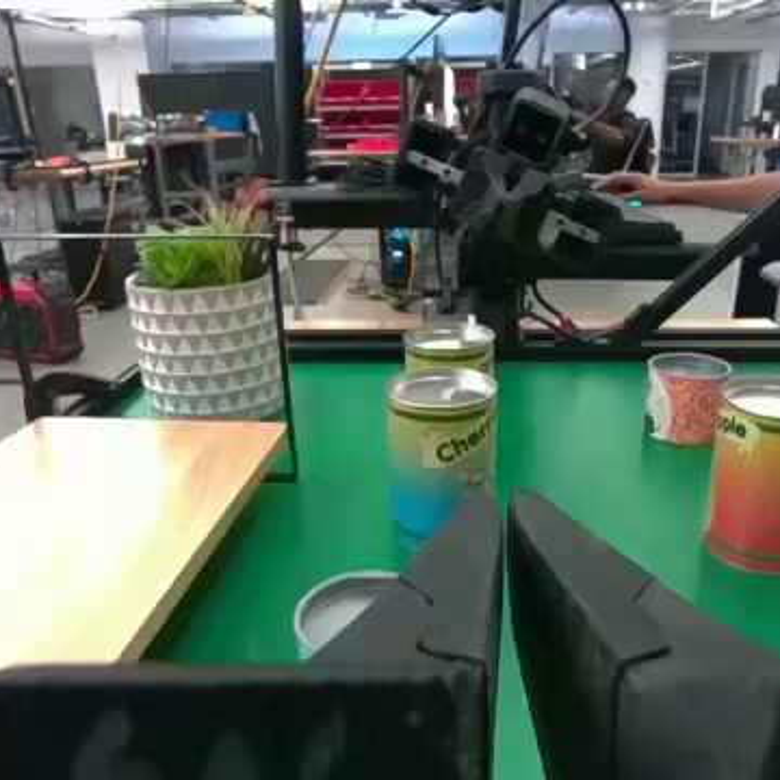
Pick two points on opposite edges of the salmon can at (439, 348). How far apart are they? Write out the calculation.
Actual size ≈ 6.3 cm
Edges: (406, 348), (492, 348)
Size in pixels = 492 - 406 = 86 px
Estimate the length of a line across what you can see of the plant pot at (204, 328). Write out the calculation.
Actual size ≈ 11.9 cm
Edges: (137, 347), (278, 347)
Size in pixels = 278 - 137 = 141 px
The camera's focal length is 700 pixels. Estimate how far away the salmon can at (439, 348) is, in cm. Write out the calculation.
Distance = focal length · actual size / size in pixels = 700 · 6.3 / 86 = 51.3 cm
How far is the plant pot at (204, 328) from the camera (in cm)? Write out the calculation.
Distance = focal length · actual size / size in pixels = 700 · 11.9 / 141 = 59.1 cm
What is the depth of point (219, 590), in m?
0.409
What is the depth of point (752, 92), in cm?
397.5
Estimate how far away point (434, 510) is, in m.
0.429
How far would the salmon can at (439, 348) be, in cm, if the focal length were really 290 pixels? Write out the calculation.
Distance = focal length · actual size / size in pixels = 290 · 6.3 / 86 = 21.2 cm
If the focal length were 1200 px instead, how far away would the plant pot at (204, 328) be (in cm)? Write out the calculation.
Distance = focal length · actual size / size in pixels = 1200 · 11.9 / 141 = 101.3 cm
